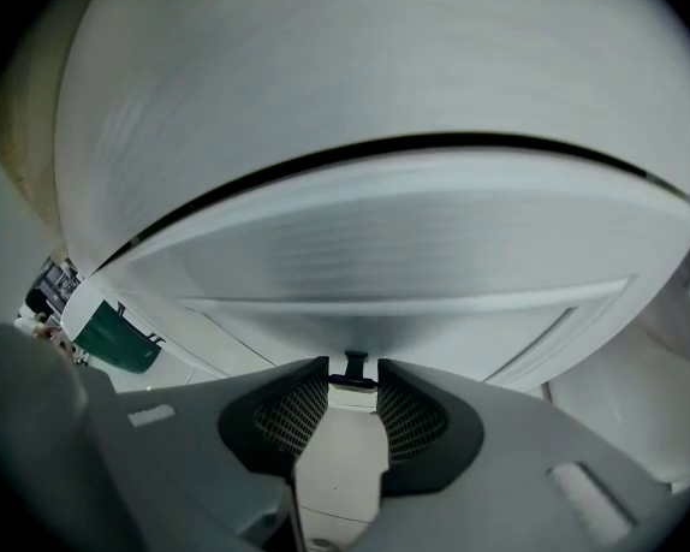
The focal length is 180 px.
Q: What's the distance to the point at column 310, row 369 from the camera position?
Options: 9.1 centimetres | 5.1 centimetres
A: 9.1 centimetres
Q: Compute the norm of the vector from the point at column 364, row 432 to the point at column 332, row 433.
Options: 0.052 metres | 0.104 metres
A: 0.104 metres
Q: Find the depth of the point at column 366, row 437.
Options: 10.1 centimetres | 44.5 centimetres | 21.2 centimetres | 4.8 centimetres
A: 44.5 centimetres
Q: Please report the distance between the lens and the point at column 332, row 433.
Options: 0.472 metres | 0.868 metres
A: 0.472 metres
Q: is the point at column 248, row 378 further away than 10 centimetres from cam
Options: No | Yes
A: No
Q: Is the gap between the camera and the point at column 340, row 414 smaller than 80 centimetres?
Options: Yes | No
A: Yes
